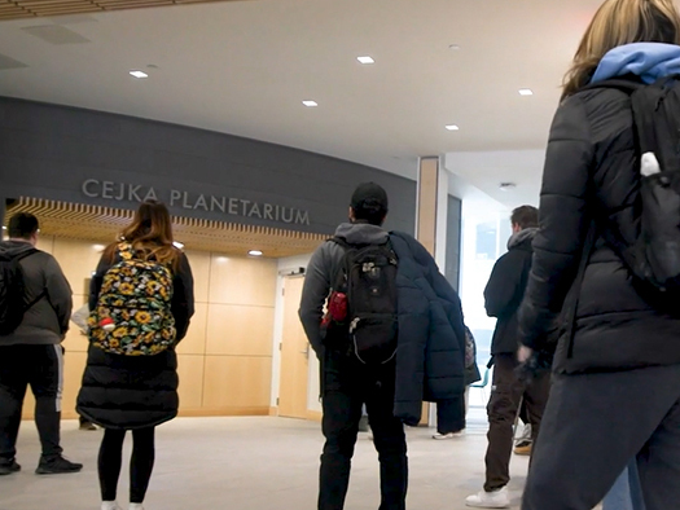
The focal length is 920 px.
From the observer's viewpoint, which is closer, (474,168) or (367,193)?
(367,193)

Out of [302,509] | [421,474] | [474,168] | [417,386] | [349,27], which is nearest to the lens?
[417,386]

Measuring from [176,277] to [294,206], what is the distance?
24.2 feet

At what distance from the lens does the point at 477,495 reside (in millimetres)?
4571

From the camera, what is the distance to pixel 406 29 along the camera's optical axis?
7.11 metres

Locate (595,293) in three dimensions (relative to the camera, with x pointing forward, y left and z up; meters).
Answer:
(1.65, -0.46, -0.07)

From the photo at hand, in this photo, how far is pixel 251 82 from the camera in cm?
869

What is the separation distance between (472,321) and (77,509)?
12401 mm

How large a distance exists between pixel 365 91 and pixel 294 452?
11.6ft

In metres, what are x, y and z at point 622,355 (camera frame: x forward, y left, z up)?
(1.60, -0.50, -0.18)

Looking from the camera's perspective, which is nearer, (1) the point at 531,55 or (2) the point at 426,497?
(2) the point at 426,497

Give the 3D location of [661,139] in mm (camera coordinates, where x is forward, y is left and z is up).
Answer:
(1620, -574, 207)

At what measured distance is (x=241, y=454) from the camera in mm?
7112

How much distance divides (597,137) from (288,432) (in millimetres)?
8142

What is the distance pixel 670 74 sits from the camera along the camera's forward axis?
174 cm

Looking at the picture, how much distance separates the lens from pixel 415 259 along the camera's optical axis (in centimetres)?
349

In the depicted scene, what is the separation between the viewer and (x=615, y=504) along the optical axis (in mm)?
3535

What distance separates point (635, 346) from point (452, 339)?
180 cm

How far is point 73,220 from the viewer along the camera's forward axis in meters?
10.2

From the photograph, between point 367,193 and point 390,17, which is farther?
point 390,17

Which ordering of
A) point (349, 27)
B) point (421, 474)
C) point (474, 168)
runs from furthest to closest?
point (474, 168)
point (349, 27)
point (421, 474)

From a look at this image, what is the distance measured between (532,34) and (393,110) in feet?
8.28

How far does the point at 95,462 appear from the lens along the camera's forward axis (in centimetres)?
633
